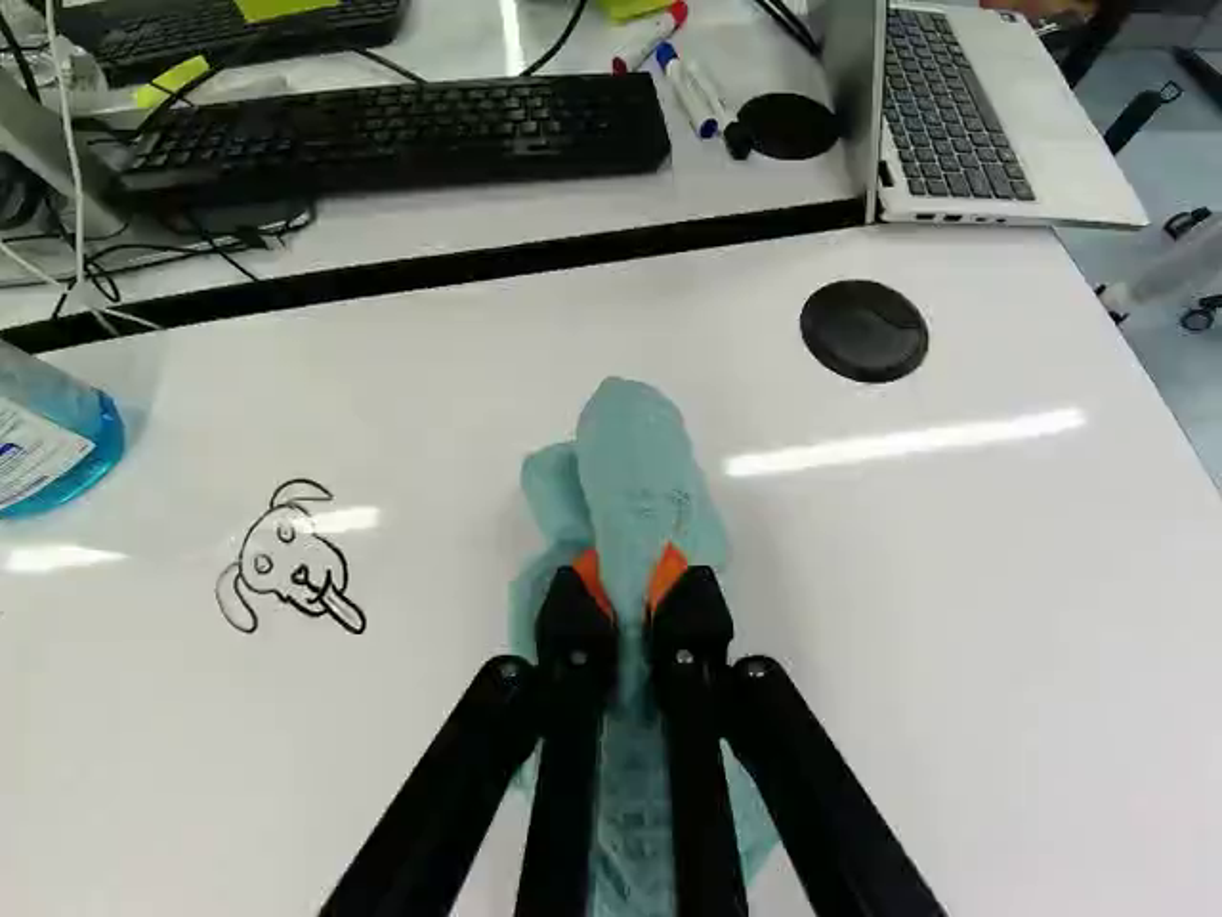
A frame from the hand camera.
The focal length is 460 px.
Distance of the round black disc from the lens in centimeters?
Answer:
33 cm
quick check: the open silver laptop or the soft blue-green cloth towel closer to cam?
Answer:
the soft blue-green cloth towel
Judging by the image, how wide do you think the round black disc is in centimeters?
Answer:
9 cm
